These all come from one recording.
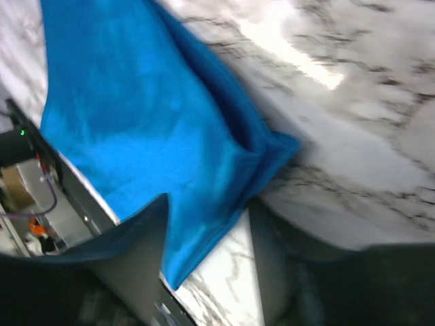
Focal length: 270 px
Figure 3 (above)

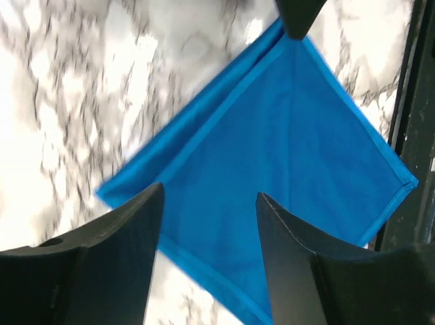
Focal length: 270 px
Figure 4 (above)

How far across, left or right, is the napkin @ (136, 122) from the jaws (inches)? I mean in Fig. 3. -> The lateral move that lines the hand up with the napkin @ (136, 122) is 2.1 inches left.
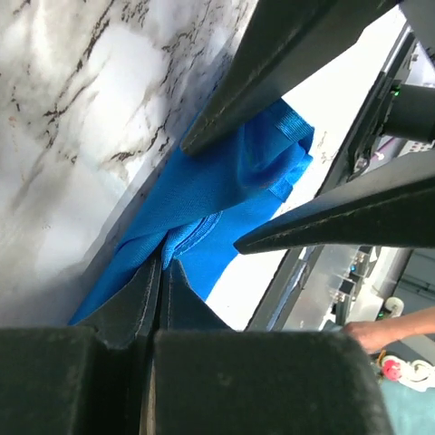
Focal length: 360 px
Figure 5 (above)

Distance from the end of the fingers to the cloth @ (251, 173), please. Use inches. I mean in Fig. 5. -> The cloth @ (251, 173) lies roughly 2.1 inches from the fingertips.
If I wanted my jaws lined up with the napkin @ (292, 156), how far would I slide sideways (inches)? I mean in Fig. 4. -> The lateral offset of the napkin @ (292, 156) from the gripper fingertips is 3.1 inches right.
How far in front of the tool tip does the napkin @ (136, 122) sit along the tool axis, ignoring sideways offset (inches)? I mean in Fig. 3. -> Along the gripper's pointing direction, the napkin @ (136, 122) lies ahead of the fingertips by 2.6 inches.
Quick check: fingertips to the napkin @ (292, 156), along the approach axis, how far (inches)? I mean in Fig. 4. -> In the gripper's forward direction, the gap from the tips to the napkin @ (292, 156) measures 3.8 inches.
